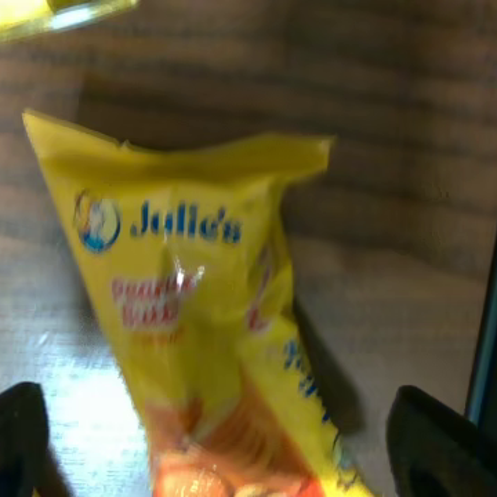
1. If motion from the glossy green-yellow packet near [20, 21]'s position to the yellow snack packet near [170, 213]'s position continued one more equal step, would it end up to the left or right of the yellow snack packet near [170, 213]?
right
2. Would pushing the yellow snack packet near [170, 213] away from the glossy green-yellow packet near [20, 21] send it rightward in this image?
yes
